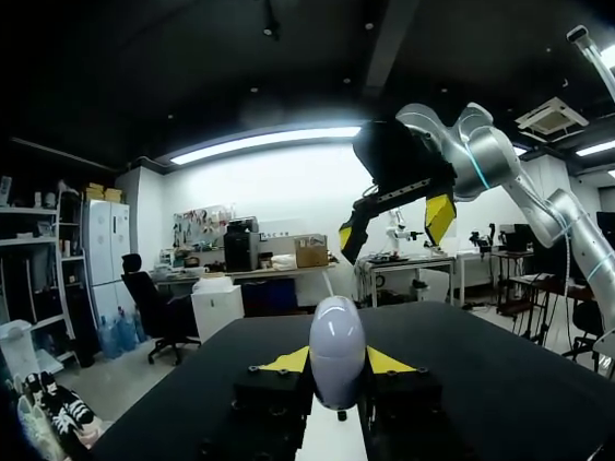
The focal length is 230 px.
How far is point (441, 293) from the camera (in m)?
3.078
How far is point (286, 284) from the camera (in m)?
2.774
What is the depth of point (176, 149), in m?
2.422
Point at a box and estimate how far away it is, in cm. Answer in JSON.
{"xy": [309, 246], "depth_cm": 248.7}
